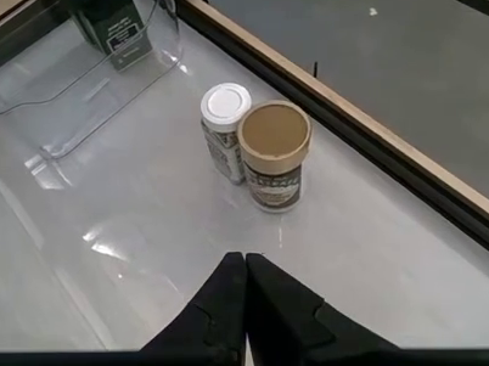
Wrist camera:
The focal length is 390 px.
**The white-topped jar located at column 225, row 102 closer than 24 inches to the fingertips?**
Yes

